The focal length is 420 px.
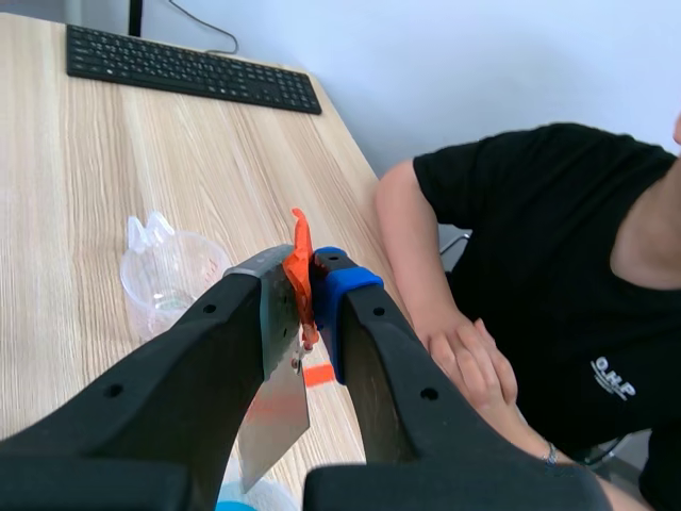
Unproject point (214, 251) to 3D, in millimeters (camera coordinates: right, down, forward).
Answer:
(-128, -1, 403)

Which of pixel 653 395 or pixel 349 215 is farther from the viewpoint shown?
pixel 349 215

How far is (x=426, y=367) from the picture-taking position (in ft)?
0.236

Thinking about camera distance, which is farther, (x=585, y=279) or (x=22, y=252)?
(x=585, y=279)

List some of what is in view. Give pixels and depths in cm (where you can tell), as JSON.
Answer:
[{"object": "empty cup", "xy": [171, 277], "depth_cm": 43.4}, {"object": "plate", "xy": [278, 409]}]

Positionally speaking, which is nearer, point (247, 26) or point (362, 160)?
point (362, 160)

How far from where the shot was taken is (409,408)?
6.3 centimetres

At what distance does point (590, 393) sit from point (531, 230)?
0.224 m

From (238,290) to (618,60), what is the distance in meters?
0.874

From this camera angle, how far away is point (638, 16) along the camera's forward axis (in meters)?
0.678

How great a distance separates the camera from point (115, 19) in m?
0.937

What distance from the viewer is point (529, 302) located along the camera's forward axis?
56.3cm

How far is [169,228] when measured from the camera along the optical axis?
397mm

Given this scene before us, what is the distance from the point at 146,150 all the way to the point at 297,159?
230mm

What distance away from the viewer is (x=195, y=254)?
411mm

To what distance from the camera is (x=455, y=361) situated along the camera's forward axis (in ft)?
1.450

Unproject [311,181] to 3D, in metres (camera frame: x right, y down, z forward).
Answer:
(-0.056, -0.114, 0.669)

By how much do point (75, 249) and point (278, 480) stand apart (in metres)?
0.313
